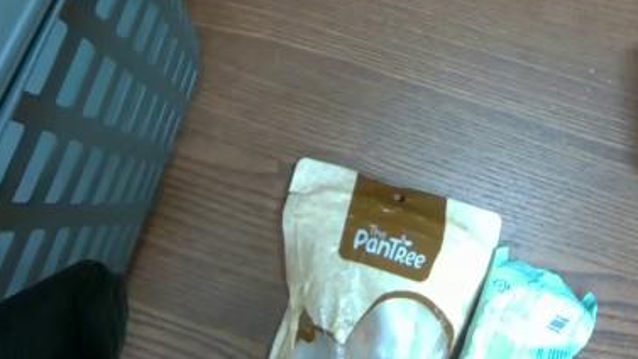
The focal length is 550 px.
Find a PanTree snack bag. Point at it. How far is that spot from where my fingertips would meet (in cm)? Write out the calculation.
Where the fingertips would meet: pixel (376, 294), depth ≈ 9.5 cm
PanTree snack bag: pixel (390, 244), depth ≈ 36.8 cm
Ahead = object depth − fingertip depth = 36.8 − 9.5 = 27.3 cm
Right of the fingertips ≈ 0.6 cm
Down from the fingertips ≈ 6.3 cm
Total distance = √(ahead² + right² + down²) = √(27.3² + 0.6² + 6.3²) = 28.0 cm
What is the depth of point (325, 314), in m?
0.350
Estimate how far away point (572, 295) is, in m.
0.382
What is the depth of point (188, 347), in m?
0.377
